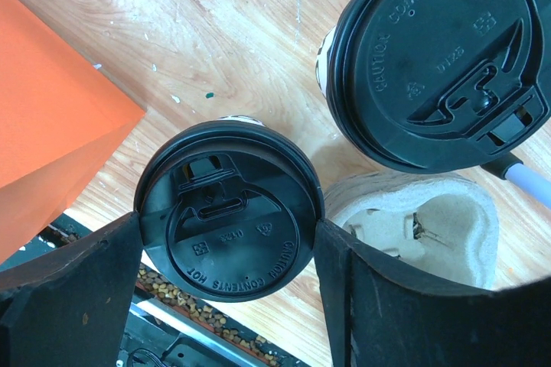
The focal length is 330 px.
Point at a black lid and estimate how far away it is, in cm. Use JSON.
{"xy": [229, 199], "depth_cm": 13.7}
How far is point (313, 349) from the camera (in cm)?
32.3
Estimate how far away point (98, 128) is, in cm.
17.7
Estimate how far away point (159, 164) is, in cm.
13.9
